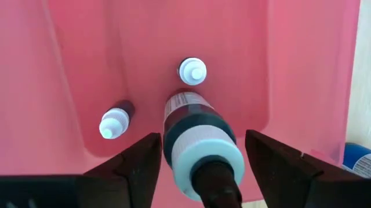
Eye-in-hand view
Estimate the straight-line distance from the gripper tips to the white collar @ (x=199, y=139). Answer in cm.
3.4 cm
